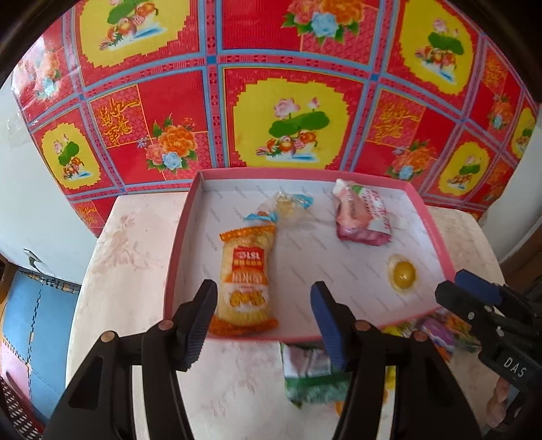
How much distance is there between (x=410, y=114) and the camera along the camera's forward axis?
0.518ft

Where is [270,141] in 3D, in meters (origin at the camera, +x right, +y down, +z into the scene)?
(0.008, -0.093, 0.202)

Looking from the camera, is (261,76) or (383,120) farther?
(383,120)

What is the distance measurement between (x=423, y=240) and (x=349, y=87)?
20.2cm

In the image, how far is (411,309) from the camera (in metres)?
0.161

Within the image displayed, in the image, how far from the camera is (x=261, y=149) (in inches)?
8.21

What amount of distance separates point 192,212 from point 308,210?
12.7 cm

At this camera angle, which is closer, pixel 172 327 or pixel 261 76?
pixel 172 327

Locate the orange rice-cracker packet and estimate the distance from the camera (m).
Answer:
(246,274), 0.159 m

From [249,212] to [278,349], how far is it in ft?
0.467

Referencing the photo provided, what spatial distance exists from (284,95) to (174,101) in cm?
10.3

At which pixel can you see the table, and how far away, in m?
(136, 271), 0.178 m

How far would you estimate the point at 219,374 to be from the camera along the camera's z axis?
0.428ft

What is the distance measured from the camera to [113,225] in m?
0.208

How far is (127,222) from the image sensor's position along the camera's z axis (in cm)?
21.2

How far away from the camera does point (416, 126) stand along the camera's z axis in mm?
168

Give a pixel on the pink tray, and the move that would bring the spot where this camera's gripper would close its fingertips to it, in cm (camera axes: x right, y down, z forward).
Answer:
(176, 257), offset (-7.2, -1.2, 3.2)

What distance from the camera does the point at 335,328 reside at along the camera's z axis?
0.254 ft

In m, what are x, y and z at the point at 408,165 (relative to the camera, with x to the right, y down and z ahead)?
(0.192, -0.087, 0.214)

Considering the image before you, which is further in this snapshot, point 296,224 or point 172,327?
point 296,224
